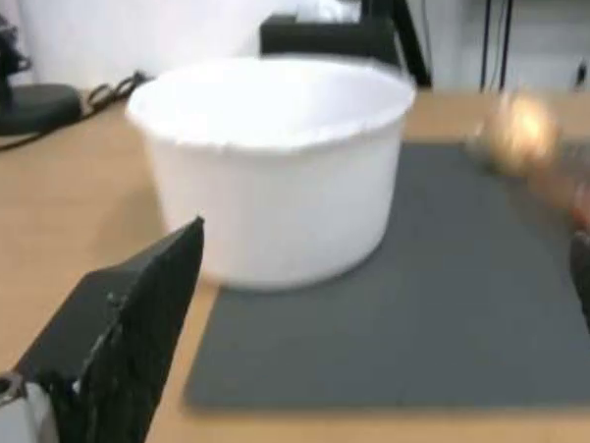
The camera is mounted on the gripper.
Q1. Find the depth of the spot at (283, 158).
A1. 31.1 centimetres

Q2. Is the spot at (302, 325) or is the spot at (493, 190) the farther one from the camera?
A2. the spot at (493, 190)

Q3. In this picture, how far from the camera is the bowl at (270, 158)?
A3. 31.0 centimetres

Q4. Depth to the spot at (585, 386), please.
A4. 26.8 centimetres

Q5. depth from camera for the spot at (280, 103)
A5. 50.8 centimetres

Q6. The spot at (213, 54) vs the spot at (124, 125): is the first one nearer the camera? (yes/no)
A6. no

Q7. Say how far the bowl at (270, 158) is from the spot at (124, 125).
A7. 46.9 centimetres

